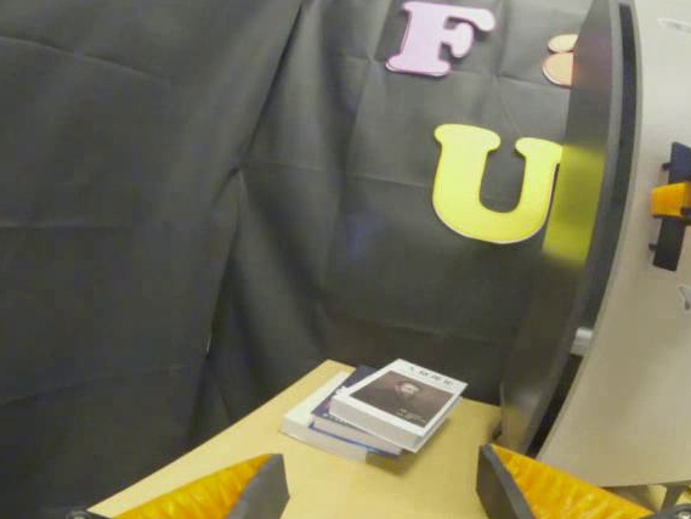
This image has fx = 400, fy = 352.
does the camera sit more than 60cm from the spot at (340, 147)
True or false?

True.

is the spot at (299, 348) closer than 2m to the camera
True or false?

True.

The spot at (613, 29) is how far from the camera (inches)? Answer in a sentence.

The spot at (613, 29) has a depth from the camera of 15.3in.

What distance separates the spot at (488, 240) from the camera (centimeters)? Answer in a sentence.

Looking through the camera, the spot at (488, 240) is about 101.6cm away.

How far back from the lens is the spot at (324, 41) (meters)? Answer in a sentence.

Seen from the camera, the spot at (324, 41) lies at a depth of 1.171m.

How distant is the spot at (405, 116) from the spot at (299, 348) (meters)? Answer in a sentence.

The real-world distance between the spot at (299, 348) and the spot at (405, 116) is approximately 0.876m.

